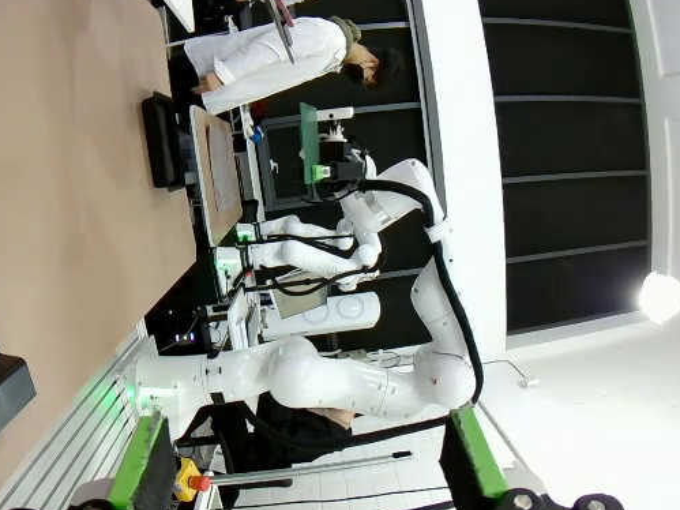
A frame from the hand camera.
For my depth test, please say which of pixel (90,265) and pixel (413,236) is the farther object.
pixel (413,236)
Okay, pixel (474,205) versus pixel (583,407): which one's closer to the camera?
pixel (583,407)
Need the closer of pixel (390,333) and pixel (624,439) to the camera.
pixel (624,439)
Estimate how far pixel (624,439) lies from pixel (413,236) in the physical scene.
approx. 293 centimetres
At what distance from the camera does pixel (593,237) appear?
approx. 528 centimetres
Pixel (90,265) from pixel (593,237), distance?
approx. 577 centimetres
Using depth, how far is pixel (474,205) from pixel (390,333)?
approx. 169 centimetres
